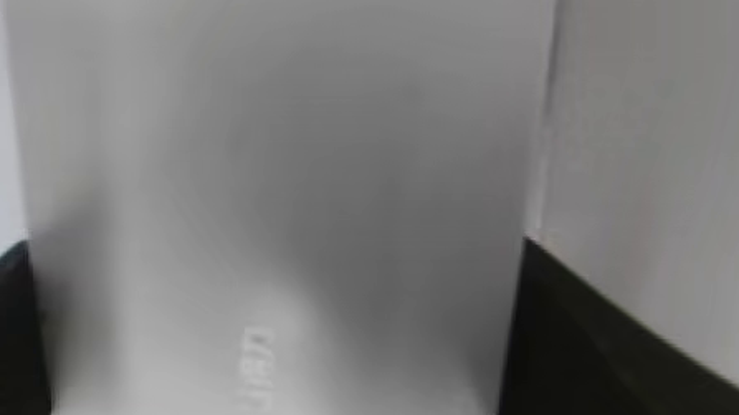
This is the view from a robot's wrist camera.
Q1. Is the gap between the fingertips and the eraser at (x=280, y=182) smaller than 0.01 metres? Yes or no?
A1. No

